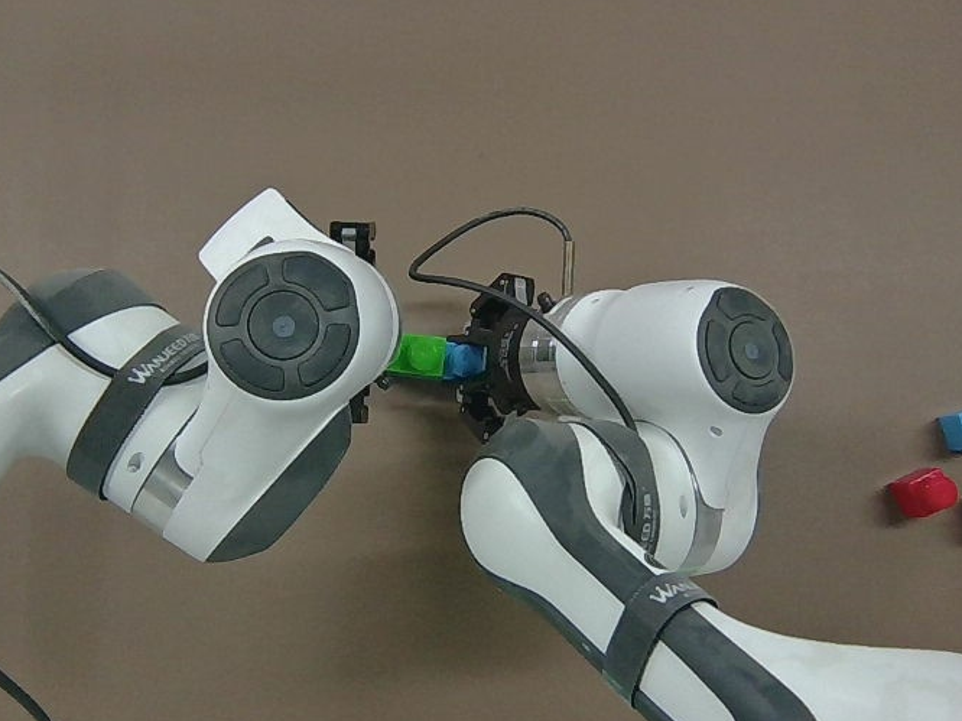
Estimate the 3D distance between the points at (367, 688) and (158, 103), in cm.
54.3
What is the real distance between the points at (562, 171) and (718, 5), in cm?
20.7
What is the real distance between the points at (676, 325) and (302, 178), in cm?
45.6
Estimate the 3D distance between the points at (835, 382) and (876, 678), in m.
0.48
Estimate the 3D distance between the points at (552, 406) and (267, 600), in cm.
33.4
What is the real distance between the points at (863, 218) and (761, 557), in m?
0.31
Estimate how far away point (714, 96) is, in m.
0.89
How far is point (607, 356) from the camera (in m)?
0.58
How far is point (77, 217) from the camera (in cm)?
87.5
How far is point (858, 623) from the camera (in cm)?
83.7
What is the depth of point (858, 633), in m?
0.84
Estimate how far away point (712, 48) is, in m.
0.89
